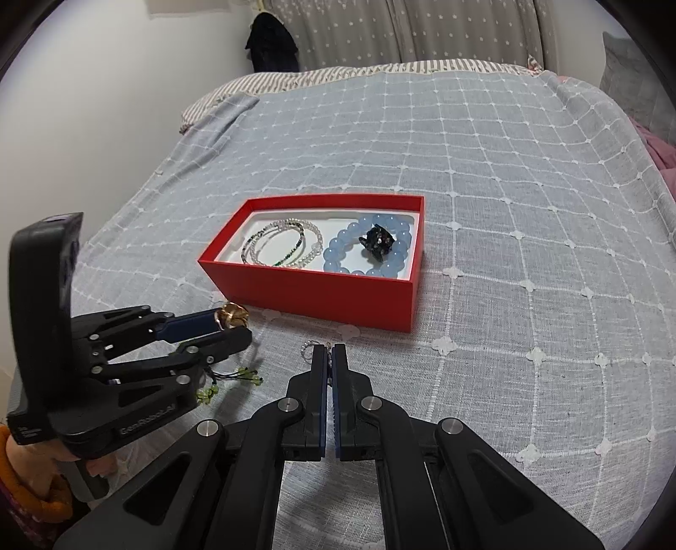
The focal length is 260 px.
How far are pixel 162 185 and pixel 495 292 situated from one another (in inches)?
33.51

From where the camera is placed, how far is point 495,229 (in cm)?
25.0

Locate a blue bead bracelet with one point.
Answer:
[338,250]

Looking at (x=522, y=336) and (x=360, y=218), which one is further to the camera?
(x=360, y=218)

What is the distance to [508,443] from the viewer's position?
0.12m

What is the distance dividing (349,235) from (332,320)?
75mm

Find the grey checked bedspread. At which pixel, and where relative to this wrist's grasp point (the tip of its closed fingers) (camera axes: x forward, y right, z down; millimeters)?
[507, 212], offset (136, 224, -129)

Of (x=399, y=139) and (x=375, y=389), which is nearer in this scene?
(x=375, y=389)

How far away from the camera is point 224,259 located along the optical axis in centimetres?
24.0

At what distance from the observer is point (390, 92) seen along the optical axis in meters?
0.63

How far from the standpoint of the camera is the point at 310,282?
0.19 m

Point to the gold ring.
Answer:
(232, 315)

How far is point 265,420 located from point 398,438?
0.04 meters

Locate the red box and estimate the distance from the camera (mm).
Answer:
[320, 292], 193 mm

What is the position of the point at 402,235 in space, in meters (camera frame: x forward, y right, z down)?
(0.203, 0.059, -0.040)

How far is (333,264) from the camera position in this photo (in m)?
0.21

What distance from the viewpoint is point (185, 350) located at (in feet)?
0.42

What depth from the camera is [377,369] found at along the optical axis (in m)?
0.18

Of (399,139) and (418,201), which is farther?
(399,139)

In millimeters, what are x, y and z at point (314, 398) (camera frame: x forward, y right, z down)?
(83, -6, 39)

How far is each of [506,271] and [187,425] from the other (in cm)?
32.2
